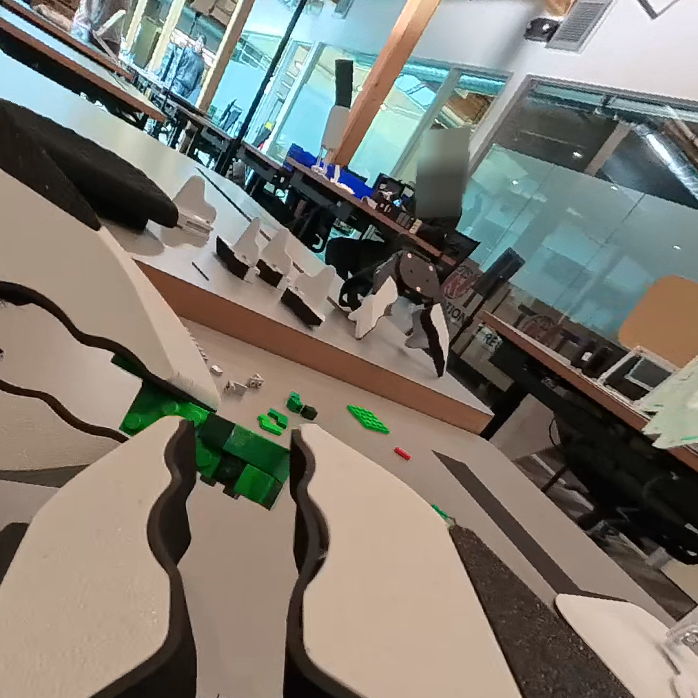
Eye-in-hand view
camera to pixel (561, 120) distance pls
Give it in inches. I'd estimate 222.7 in.
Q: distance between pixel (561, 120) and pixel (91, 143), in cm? ~568.2 cm
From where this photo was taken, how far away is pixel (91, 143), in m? I'd estimate 0.559 m.
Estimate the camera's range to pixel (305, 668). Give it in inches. Its depth is about 2.5 in.
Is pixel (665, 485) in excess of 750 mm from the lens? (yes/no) Yes.
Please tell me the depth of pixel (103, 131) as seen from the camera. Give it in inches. Its depth is about 40.9 in.
